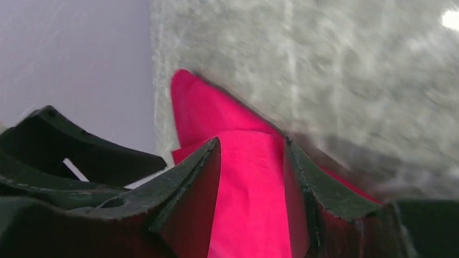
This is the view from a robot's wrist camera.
how far from the red cloth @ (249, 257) are the gripper tips right now
Options: 18.7 centimetres | 2.5 centimetres | 4.9 centimetres | 9.5 centimetres
=> 9.5 centimetres
